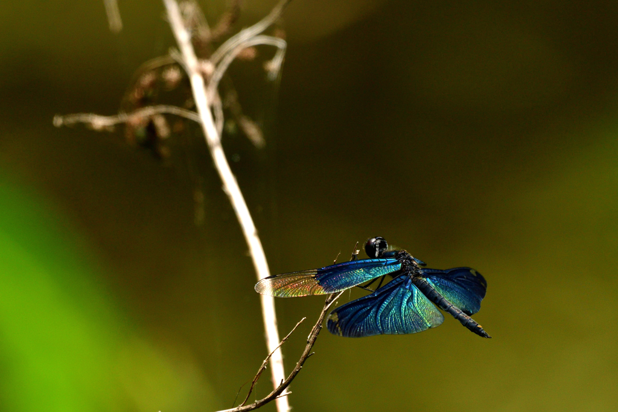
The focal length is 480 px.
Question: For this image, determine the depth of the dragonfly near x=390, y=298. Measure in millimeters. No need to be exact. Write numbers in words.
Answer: One hundred twenty millimetres

